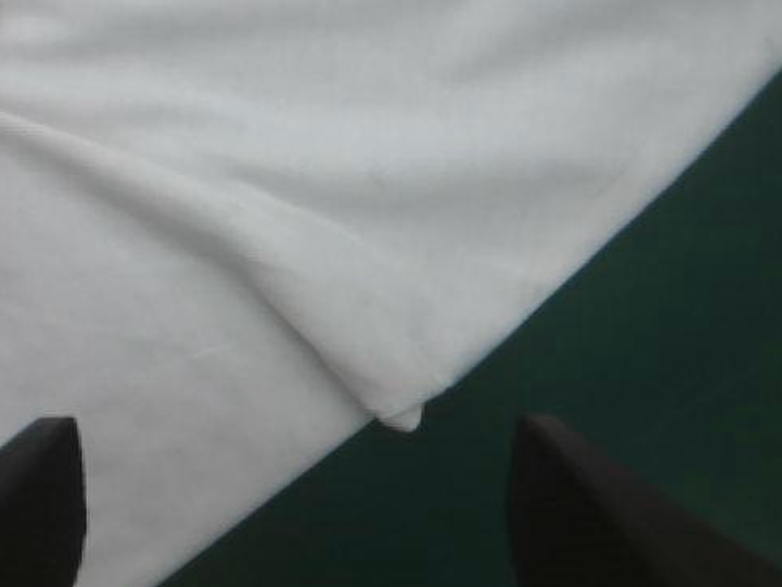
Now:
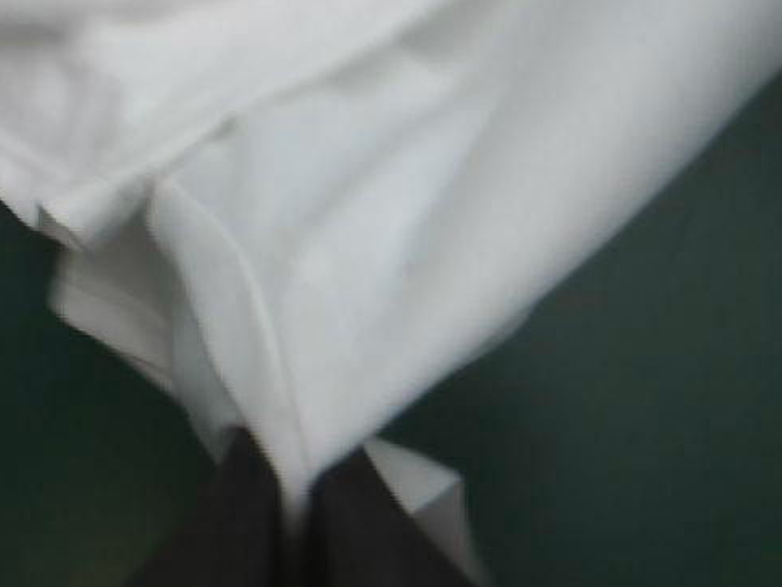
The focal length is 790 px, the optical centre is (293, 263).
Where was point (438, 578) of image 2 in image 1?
on the gripper
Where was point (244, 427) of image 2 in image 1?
on the gripper
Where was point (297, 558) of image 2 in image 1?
on the gripper
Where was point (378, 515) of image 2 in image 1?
on the gripper
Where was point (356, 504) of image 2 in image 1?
on the gripper
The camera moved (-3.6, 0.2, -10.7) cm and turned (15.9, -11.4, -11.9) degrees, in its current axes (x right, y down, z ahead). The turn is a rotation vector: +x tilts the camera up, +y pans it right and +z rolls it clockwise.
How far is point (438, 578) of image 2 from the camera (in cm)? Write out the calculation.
Match in image 1: it moves with the camera, so can't triangulate
Depth ~ 7.5 cm
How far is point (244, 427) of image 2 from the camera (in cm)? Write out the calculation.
Match in image 1: it moves with the camera, so can't triangulate
Depth ~ 10.9 cm
